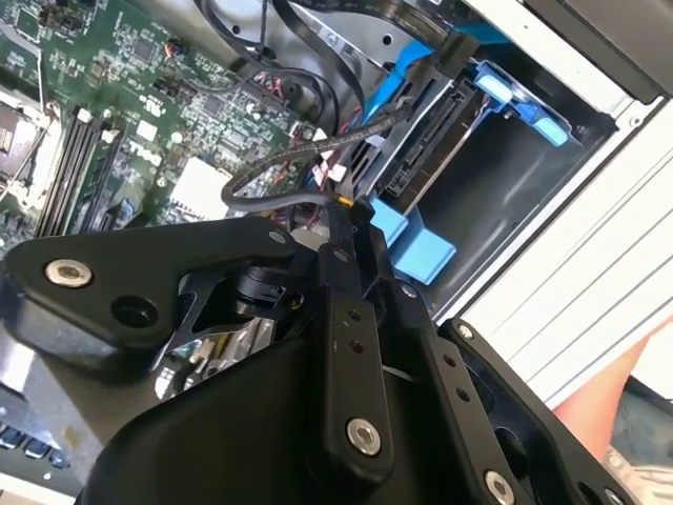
How far away does the point at column 399, row 175 sit from the point where this was shot? -> 20.1 centimetres.
Give me the range from the camera to the point at column 591, row 221. -> 36.7 centimetres.
The point at column 127, row 128 — depth? -> 32.7 centimetres.
Is the point at column 23, row 193 more than 90 centimetres from where the picture was taken? Reply YES or NO. -> NO.
Checking: how far is the point at column 435, row 405 from my camera right now? -> 8.1 centimetres.
